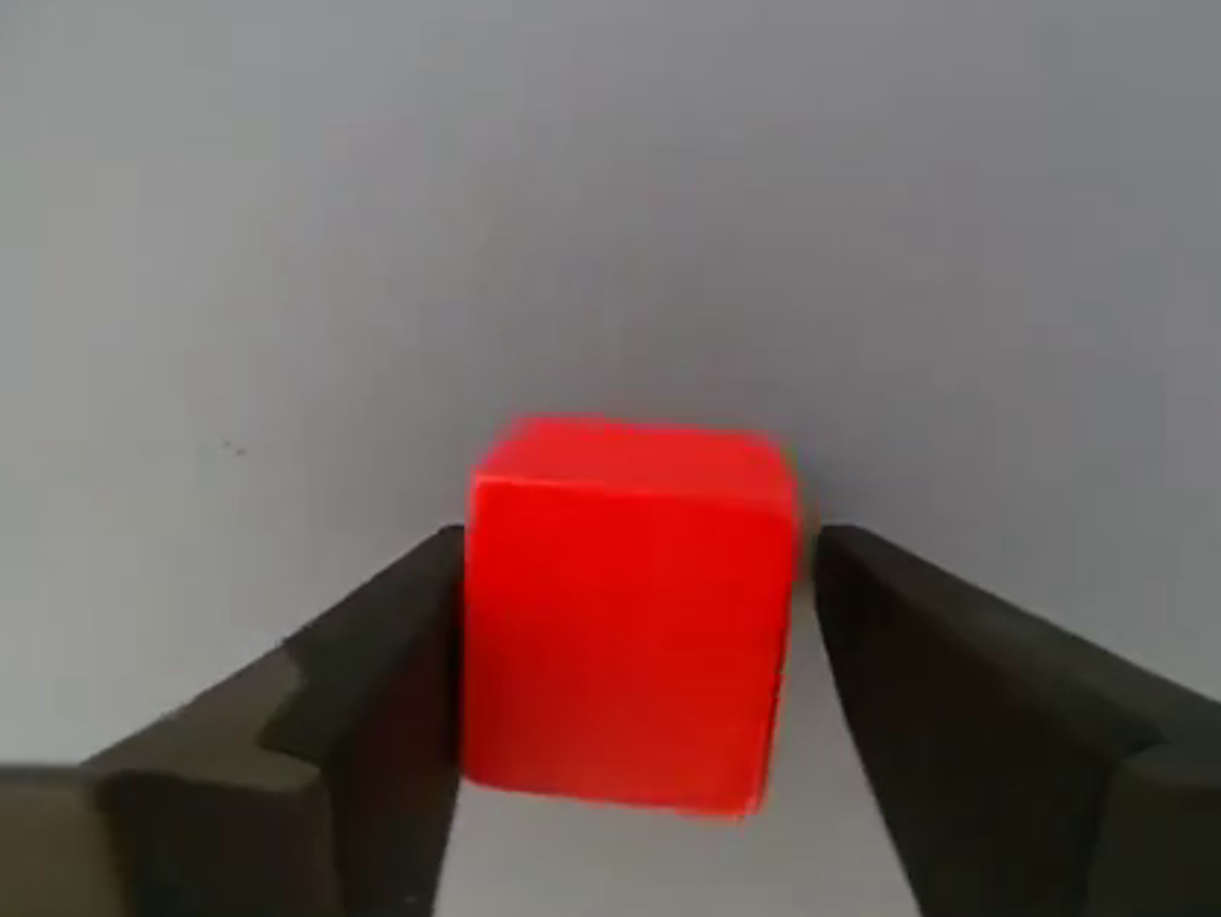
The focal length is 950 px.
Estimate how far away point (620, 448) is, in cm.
9.6
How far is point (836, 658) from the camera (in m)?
0.100
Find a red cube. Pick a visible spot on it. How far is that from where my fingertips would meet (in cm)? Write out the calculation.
Where the fingertips would meet: at (654, 579), depth ≈ 11.0 cm
Red cube: at (632, 527), depth ≈ 8.2 cm
Ahead = object depth - fingertip depth = 8.2 - 11.0 = -2.8 cm
Right of the fingertips ≈ -0.4 cm
Down from the fingertips ≈ -0.9 cm
Total distance = sqrt(ahead^2 + right^2 + down^2) = sqrt((-2.8)^2 + (-0.4)^2 + (-0.9)^2) = 3.0 cm
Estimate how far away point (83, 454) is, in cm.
12.0
